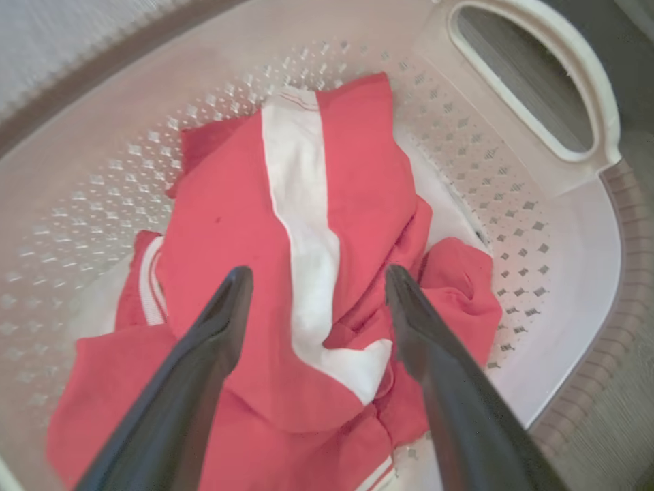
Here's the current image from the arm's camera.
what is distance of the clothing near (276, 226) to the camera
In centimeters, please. It's roughly 15.5 centimeters from the lens.
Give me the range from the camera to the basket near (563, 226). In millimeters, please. Depth: 171 millimeters.
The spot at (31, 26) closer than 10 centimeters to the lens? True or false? False.
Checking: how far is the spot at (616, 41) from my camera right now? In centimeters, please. The spot at (616, 41) sits about 23.4 centimeters away.
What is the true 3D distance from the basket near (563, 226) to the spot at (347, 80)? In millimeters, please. roughly 158 millimeters
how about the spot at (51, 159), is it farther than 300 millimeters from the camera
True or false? False.
